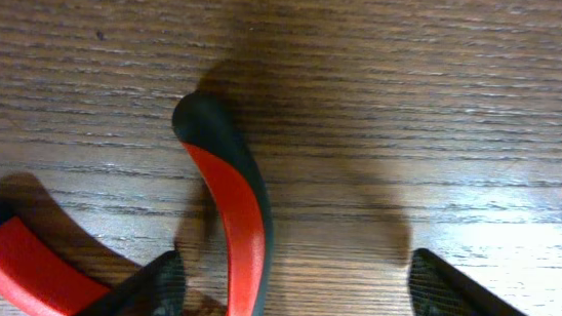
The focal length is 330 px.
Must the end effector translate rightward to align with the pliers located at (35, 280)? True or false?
False.
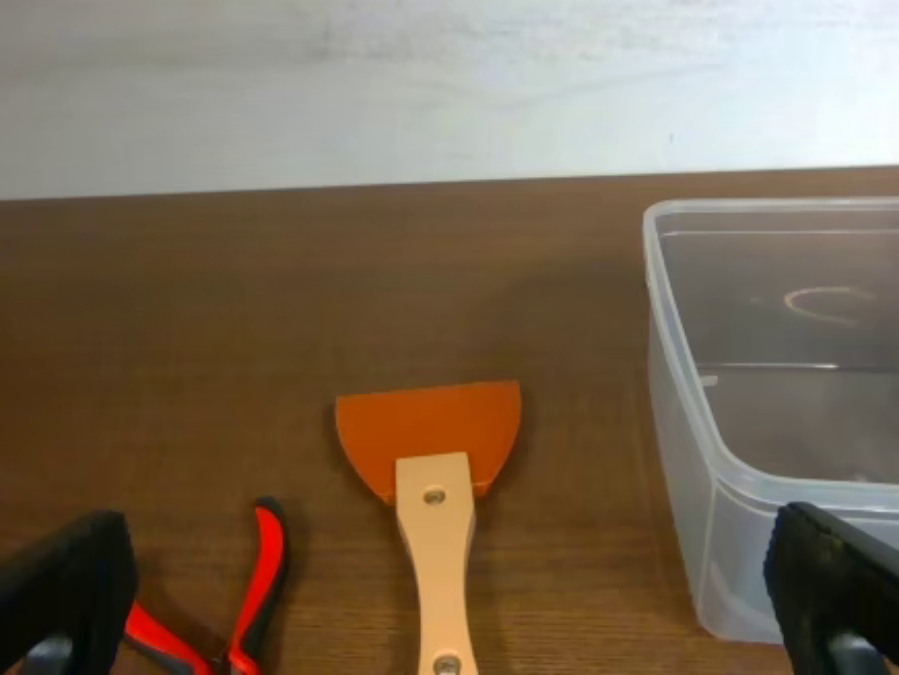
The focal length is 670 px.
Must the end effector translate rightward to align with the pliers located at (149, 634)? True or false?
False.
